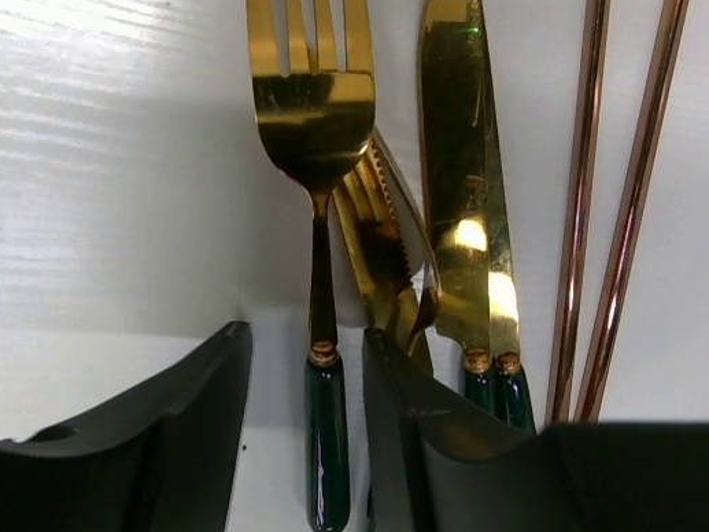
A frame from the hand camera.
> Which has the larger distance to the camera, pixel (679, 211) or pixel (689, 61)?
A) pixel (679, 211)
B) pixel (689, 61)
A
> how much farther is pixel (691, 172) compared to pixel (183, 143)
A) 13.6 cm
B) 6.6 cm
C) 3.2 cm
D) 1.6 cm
C
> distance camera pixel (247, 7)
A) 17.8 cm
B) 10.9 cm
B
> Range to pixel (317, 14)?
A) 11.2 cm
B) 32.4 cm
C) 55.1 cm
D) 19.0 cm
A
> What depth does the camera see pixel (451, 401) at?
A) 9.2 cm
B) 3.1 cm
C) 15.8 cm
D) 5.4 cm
A
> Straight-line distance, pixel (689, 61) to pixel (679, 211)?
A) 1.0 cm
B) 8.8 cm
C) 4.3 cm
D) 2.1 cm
C
